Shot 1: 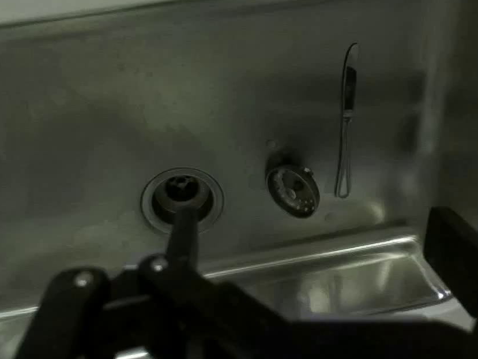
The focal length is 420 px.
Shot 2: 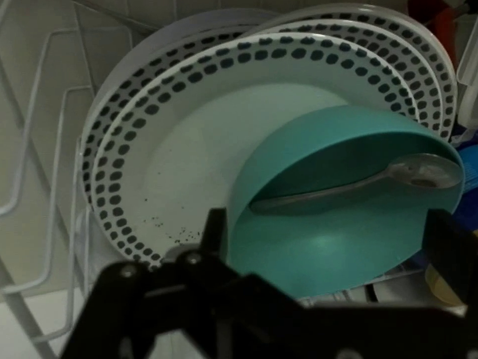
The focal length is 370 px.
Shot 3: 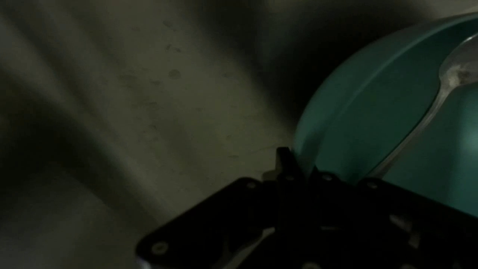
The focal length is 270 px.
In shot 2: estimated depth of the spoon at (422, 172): 25 cm
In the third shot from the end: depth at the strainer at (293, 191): 57 cm
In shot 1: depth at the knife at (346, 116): 56 cm
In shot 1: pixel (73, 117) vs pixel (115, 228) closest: pixel (73, 117)
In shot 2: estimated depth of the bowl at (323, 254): 31 cm
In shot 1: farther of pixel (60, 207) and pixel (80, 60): pixel (60, 207)
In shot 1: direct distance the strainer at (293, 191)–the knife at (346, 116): 12 cm
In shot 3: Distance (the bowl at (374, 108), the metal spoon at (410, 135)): 4 cm
